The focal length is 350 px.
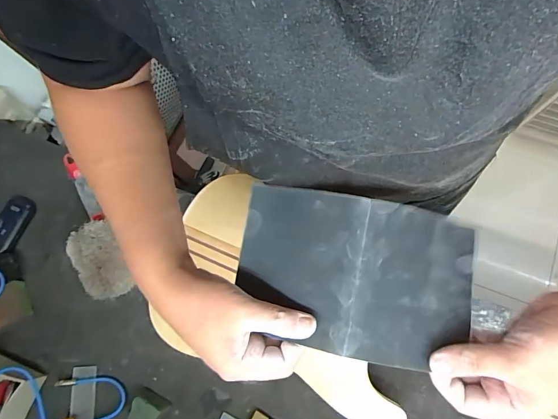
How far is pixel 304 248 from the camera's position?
32.7cm

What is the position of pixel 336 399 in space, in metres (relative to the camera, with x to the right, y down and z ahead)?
(0.088, 0.290, 0.520)

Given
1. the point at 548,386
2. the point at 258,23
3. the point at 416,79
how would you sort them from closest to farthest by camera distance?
the point at 258,23 → the point at 416,79 → the point at 548,386

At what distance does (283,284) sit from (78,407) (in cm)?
49.3

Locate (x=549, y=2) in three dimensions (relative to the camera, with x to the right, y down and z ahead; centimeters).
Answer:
(12.3, -9.4, 16.2)

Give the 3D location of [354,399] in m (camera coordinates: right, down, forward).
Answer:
(0.114, 0.286, 0.514)

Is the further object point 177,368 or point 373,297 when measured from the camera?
point 177,368

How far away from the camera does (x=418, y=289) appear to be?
0.311m

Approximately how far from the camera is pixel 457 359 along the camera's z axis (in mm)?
285

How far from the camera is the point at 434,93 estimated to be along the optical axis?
22.8 centimetres

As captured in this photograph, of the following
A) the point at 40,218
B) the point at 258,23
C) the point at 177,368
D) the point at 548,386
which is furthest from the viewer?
the point at 40,218

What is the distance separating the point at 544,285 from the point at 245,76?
5.271 feet

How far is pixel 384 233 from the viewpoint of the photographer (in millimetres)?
312

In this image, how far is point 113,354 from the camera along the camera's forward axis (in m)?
0.606

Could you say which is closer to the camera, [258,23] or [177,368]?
[258,23]

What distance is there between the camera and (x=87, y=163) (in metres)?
0.349

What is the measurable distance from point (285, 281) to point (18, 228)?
1.936 feet

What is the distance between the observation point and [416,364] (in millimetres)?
296

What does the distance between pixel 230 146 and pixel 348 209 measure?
0.119 meters

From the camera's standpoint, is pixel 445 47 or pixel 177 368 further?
pixel 177 368

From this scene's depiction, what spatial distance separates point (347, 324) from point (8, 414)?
1.894ft

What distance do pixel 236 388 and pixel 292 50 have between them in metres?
0.545

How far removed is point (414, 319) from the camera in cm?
30.4
